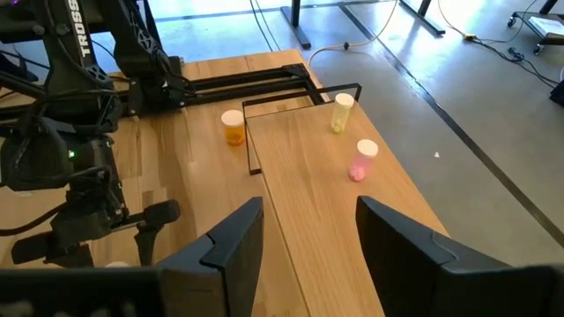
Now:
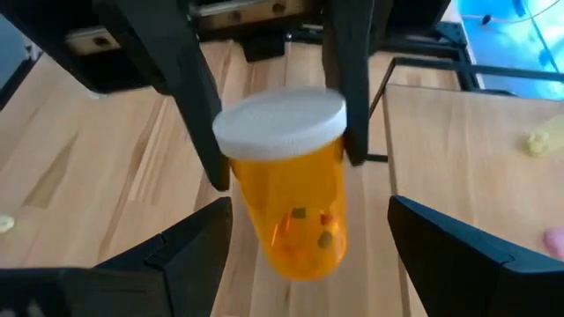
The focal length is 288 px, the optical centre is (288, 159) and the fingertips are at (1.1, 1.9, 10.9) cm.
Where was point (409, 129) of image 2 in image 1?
[265, 141]
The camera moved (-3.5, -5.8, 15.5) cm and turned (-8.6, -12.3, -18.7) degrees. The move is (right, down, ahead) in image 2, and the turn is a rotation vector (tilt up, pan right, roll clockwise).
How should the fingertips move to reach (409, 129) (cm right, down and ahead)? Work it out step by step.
In image 1: (265, 141)
Lens distortion: small
Corrected for the turn = (265, 141) rotated by (8.6, 12.3, 18.7) degrees = (341, 101)
Shift in x = 341 - 409 = -68 px
Pixels from centre = 341 - 288 = 53 px
Depth = (focal length × move right - pixels from centre × move ahead) / shift = (288 × (-3.5) - 53 × 15.5) / (-68) = (-1008 - 821.5) / (-68) = -1829.5 / (-68) = 26.9 cm
Right of the camera = (x - centre x) × depth / focal length = (409 - 288) × 26.9 / 288 = 11.3 cm
Down from the camera = (y - centre y) × depth / focal length = (129 - 159) × 26.9 / 288 = -2.8 cm
From the fingertips = (right, down, depth) - fingertips = (11.3, -2.8, 26.9) - (1.1, 1.9, 10.9) = (10.2, -4.7, 16.0) cm
If I closed now, would that point be between the fingertips? no
